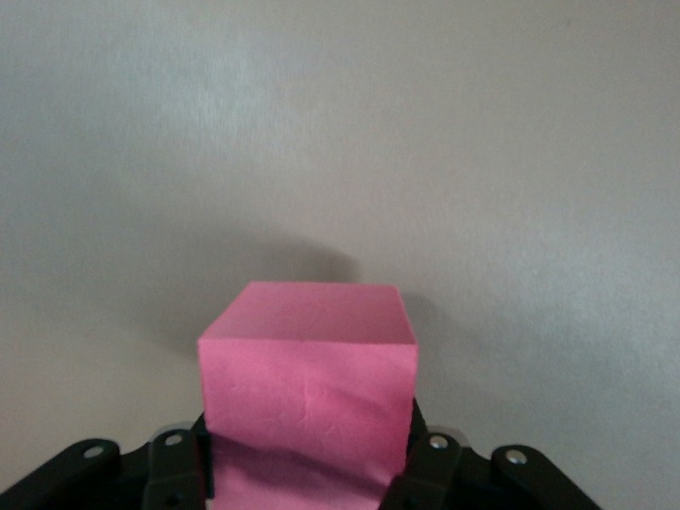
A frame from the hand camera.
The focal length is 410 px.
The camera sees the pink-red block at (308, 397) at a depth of 0.11 metres.
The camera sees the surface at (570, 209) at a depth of 0.19 metres.
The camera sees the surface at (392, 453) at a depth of 0.12 metres.
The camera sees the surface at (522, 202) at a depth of 0.19 metres.
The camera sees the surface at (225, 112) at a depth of 0.19 metres.
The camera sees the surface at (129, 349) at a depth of 0.21 metres.
